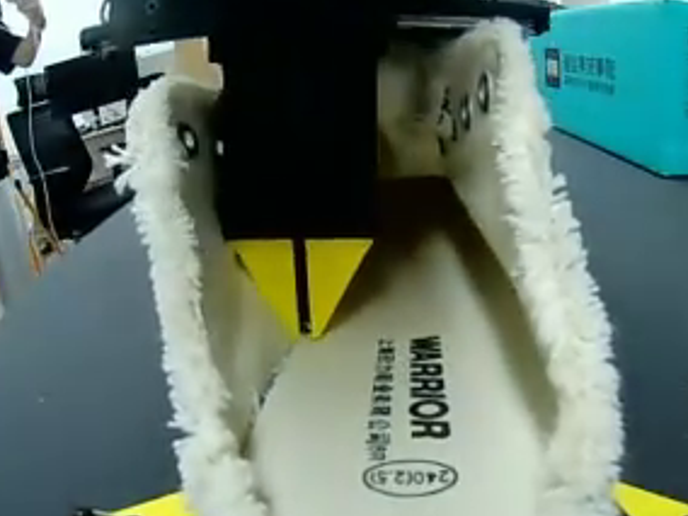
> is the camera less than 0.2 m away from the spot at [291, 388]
Yes
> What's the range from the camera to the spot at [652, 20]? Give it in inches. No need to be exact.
12 in
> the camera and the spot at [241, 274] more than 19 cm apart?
No
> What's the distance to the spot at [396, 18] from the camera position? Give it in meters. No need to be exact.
0.12 m
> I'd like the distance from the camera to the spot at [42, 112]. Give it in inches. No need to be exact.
89 in
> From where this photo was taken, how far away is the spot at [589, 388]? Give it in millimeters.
70 mm
